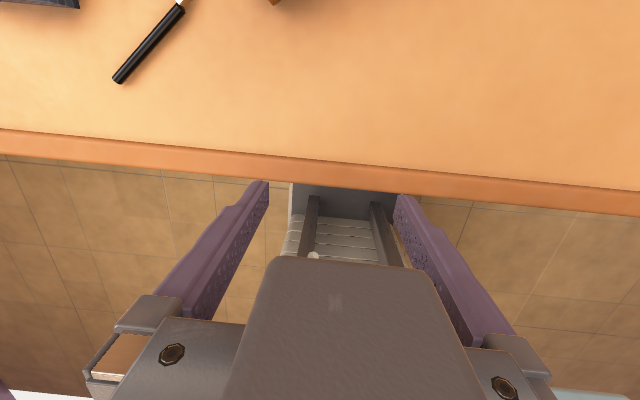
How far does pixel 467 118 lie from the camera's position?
43.1cm

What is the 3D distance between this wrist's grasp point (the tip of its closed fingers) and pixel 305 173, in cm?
31.3

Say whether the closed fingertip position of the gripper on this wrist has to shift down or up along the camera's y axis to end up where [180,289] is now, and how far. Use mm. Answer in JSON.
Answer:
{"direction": "down", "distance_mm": 28}

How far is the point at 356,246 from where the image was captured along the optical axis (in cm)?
111.5

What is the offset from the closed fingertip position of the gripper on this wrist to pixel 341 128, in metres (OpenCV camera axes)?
(0.029, -0.122, 0.279)

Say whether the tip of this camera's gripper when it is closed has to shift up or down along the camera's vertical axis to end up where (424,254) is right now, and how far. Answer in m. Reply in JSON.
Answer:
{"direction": "down", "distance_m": 0.024}

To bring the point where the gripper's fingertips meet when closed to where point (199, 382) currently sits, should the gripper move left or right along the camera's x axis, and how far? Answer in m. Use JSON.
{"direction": "left", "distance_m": 0.030}

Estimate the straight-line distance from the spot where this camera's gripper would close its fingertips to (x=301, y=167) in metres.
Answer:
0.311

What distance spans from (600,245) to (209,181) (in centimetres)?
236.2

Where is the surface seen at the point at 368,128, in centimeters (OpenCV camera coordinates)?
(8.3, -12.2, 44.6)

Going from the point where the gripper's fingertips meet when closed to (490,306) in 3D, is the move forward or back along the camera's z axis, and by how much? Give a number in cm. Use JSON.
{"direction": "back", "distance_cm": 8.3}

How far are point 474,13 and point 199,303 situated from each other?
486mm

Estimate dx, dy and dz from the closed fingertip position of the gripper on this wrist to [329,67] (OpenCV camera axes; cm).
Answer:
(0.7, -20.7, 24.0)

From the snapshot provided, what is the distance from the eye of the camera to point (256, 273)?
5.913ft

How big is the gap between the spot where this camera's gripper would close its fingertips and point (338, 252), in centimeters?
92.6

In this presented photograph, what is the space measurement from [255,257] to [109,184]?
969 mm

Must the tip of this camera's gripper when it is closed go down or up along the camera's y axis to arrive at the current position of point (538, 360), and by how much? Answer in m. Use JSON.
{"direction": "down", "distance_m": 0.042}

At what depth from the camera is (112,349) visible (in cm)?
6.1

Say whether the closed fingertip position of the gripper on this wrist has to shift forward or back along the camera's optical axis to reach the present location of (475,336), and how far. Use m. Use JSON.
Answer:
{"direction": "back", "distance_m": 0.093}

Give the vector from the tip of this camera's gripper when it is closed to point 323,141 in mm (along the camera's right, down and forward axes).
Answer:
(-2, -102, 291)
